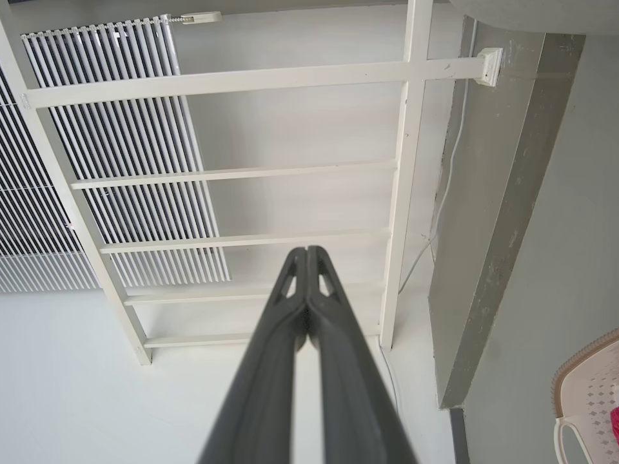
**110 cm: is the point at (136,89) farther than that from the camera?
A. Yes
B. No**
B. No

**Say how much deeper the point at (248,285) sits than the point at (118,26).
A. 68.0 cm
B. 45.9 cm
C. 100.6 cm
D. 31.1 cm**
B. 45.9 cm

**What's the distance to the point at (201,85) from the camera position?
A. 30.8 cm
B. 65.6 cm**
B. 65.6 cm

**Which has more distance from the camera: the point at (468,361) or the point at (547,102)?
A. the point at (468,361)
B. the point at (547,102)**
A. the point at (468,361)

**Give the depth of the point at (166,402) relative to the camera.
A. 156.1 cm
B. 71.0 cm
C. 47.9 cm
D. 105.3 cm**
D. 105.3 cm

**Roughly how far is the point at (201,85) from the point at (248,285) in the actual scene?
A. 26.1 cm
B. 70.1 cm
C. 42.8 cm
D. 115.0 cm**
B. 70.1 cm

